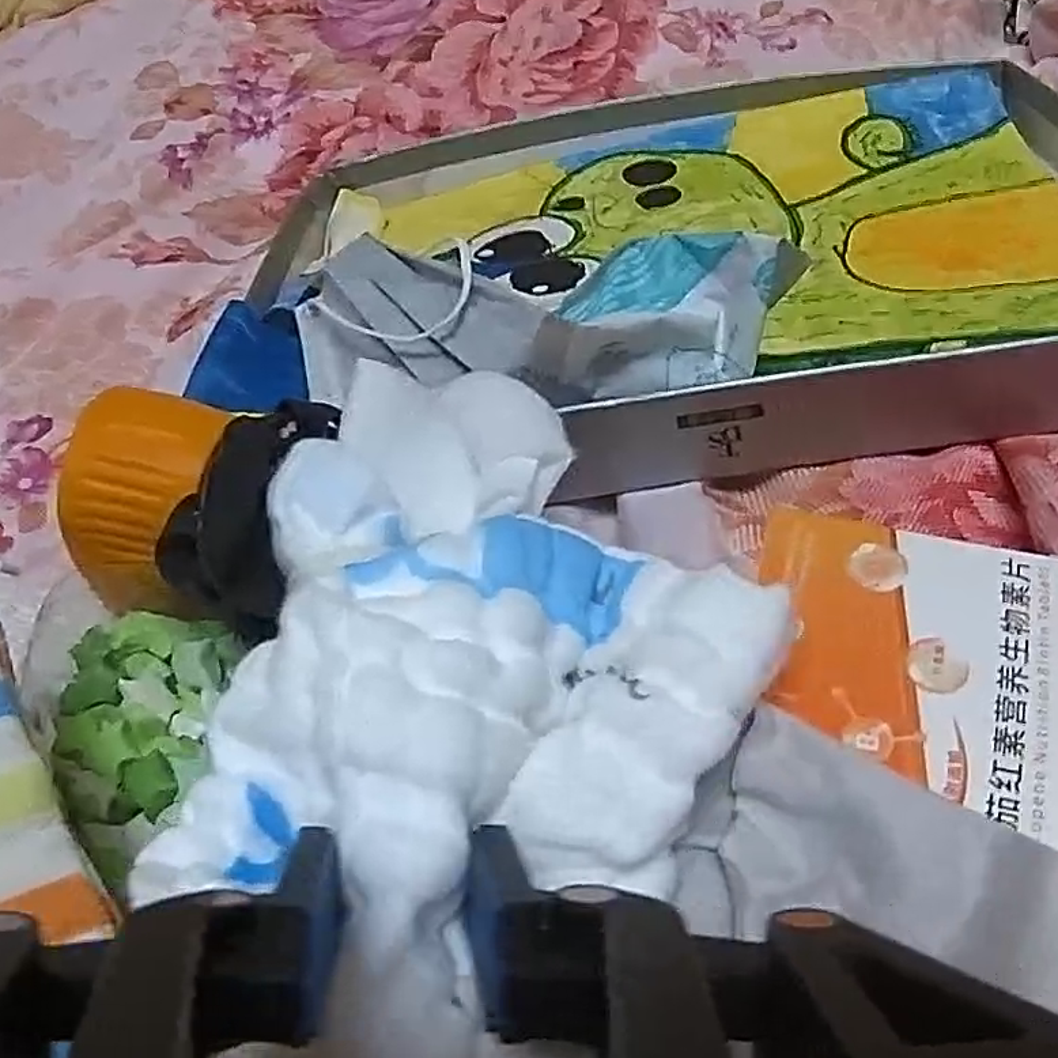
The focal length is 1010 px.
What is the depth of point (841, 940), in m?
0.082
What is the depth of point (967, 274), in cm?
30.9
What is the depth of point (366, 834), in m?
0.134
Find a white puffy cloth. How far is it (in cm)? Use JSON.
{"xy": [472, 660], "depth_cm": 14.7}
